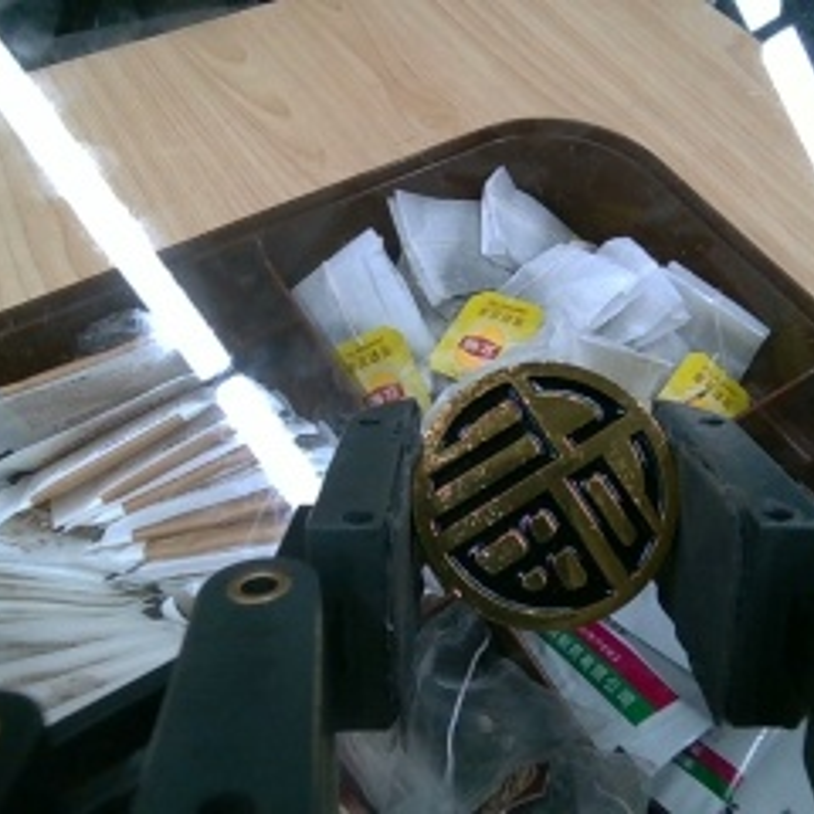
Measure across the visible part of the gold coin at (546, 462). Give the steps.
Physical span ~ 3.4 cm
Opposite edges: (546, 364), (546, 629)
Span in pixels = 629 - 364 = 265 px
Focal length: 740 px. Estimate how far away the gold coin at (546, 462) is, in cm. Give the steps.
Distance = focal length * physical span / span in pixels = 740 * 3.4 / 265 = 9.5 cm
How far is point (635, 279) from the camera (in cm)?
22.4
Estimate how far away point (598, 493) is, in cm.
9.2
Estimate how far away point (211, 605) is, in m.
0.065
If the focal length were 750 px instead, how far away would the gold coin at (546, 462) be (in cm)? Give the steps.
Distance = focal length * physical span / span in pixels = 750 * 3.4 / 265 = 9.6 cm
